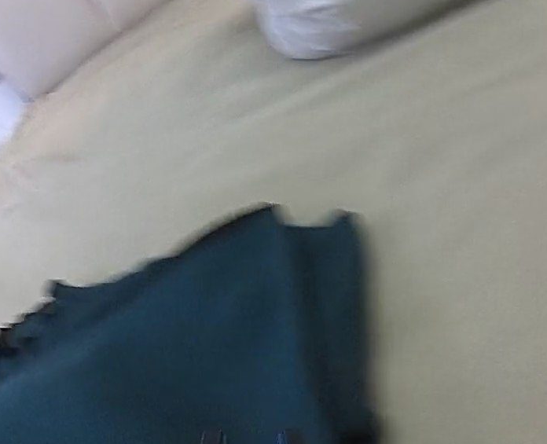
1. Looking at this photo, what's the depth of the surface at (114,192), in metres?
About 0.484 m
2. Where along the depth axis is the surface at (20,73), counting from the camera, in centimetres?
About 157.1 cm
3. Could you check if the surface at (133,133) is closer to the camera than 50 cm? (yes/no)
No
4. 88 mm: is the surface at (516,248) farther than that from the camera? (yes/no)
Yes
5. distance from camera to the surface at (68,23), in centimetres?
About 150.3 cm
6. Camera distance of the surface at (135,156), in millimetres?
About 533 mm
